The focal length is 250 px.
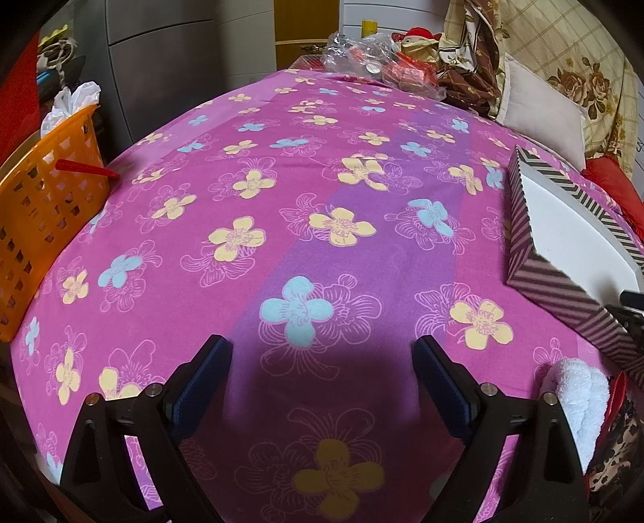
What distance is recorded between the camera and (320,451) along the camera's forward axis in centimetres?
8.7

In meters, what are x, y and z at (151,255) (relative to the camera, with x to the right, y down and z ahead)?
(-0.127, -0.011, 0.152)

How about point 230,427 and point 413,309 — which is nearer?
point 230,427

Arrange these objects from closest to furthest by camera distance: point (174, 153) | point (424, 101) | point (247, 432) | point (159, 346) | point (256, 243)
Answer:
point (247, 432) → point (159, 346) → point (256, 243) → point (174, 153) → point (424, 101)

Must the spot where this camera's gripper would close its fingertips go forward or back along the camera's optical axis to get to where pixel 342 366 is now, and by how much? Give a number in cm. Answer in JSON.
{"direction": "back", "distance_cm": 1.9}

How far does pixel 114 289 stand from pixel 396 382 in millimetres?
194

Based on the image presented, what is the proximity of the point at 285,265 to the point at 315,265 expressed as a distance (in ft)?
0.058

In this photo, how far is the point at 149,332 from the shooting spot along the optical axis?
0.385 feet

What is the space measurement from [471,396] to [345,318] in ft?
0.249

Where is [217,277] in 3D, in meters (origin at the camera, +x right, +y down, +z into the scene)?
(-0.064, 0.004, 0.142)

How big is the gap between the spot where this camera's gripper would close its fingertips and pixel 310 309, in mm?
15

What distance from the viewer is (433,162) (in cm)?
23.4

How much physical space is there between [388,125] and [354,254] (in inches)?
10.21

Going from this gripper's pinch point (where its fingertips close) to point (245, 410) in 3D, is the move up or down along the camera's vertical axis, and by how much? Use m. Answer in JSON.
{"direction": "down", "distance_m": 0.030}

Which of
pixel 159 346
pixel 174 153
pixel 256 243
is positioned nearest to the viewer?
pixel 159 346

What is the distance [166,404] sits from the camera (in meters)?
0.061

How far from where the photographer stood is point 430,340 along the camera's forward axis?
10.5 centimetres

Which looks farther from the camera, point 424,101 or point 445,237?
point 424,101

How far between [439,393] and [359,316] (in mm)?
59

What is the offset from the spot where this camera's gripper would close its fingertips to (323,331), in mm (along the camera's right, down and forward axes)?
(1, -4, -8)

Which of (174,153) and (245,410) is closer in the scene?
(245,410)

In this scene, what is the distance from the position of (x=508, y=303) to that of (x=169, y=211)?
27.4 centimetres

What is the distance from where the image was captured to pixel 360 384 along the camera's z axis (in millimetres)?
106

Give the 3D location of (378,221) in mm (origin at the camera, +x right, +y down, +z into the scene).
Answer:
(40, -35, 173)

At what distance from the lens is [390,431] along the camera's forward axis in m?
0.092

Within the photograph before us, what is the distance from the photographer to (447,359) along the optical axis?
87 mm

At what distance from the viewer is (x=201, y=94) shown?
0.831m
